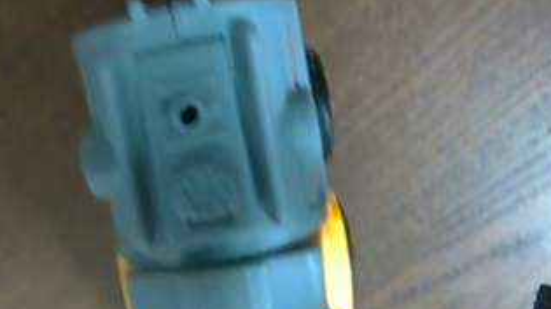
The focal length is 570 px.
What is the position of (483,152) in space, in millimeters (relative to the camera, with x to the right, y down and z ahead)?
(64, -1, 182)

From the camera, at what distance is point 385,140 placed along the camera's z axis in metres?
0.18

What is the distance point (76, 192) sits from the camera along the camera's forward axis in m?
0.18

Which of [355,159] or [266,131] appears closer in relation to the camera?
[266,131]

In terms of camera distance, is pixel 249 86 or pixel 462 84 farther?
pixel 462 84

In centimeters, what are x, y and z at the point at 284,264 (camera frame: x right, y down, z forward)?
(0.2, 2.1, 11.4)

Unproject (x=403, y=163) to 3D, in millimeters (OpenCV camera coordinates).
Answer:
(39, 2, 181)

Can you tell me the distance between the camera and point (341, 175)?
18.1 centimetres

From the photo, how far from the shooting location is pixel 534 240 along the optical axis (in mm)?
188

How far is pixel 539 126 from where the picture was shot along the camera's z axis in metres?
0.18

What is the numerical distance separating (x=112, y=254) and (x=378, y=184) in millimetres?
87

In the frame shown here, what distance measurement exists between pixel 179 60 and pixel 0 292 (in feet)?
0.40

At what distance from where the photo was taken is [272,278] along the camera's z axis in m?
0.11

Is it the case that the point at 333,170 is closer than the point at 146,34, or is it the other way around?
the point at 146,34

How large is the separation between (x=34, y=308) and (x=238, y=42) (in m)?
0.13

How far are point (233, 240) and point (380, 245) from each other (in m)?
0.09

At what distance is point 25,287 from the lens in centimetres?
18.1

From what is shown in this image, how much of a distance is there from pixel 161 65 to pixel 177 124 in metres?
0.01

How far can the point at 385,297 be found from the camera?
18.9 centimetres

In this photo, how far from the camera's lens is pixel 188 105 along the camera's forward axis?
0.347ft

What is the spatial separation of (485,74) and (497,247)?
0.181ft
